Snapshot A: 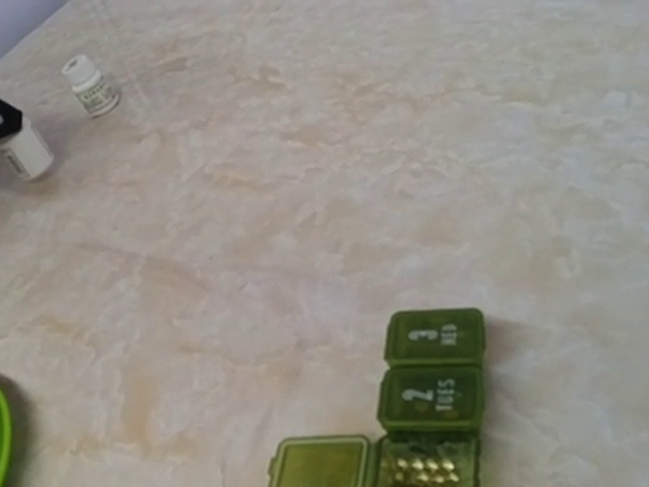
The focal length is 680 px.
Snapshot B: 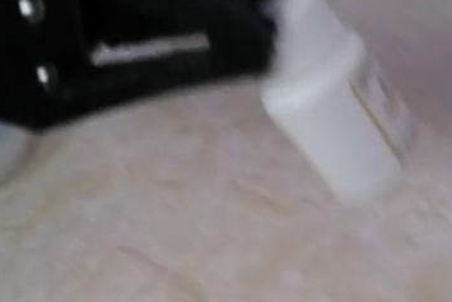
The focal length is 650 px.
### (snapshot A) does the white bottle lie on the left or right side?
left

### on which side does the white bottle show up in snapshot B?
right

